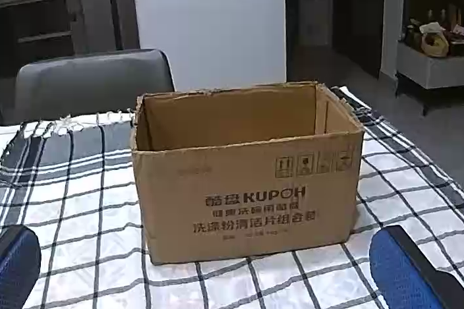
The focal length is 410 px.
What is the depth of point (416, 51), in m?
2.31
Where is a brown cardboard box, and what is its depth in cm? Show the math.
Position in the image: (240, 172)
Edge pixels: (136, 180), (359, 162)
Size in the image = √((359 − 136)² + (180 − 162)²) = 224 px
Physical size ≈ 22.8 cm
Distance = focal length × physical size / size in the image = 410 × 22.8 / 224 = 41.7 cm
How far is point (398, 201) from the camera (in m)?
0.51
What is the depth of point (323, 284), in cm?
39.5
